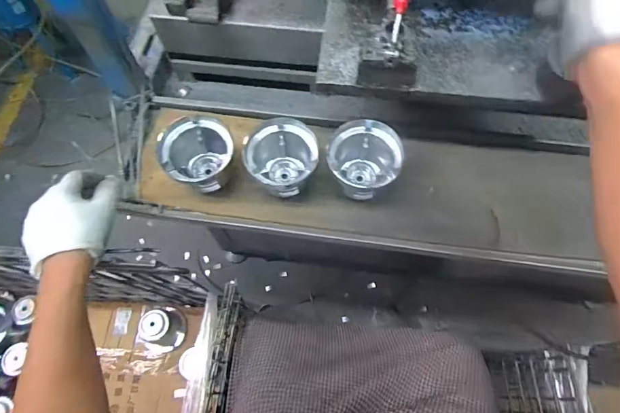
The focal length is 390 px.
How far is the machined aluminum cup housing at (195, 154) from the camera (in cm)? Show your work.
Opposite edges: (200, 115), (200, 192)
True size ~ 10.4 cm
Size in the image = 192 - 115 = 77 px
Depth = focal length * true size / size in the image = 390 * 10.4 / 77 = 52.7 cm
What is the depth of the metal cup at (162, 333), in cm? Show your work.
Opposite edges: (137, 330), (187, 330)
True size ~ 10.7 cm
Size in the image = 187 - 137 = 50 px
Depth = focal length * true size / size in the image = 390 * 10.7 / 50 = 83.5 cm
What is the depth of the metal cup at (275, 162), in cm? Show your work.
Opposite edges: (280, 117), (280, 197)
True size ~ 10.7 cm
Size in the image = 197 - 117 = 80 px
Depth = focal length * true size / size in the image = 390 * 10.7 / 80 = 52.2 cm
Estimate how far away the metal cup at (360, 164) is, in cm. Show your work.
Opposite edges: (364, 119), (364, 200)
True size ~ 10.7 cm
Size in the image = 200 - 119 = 81 px
Depth = focal length * true size / size in the image = 390 * 10.7 / 81 = 51.5 cm
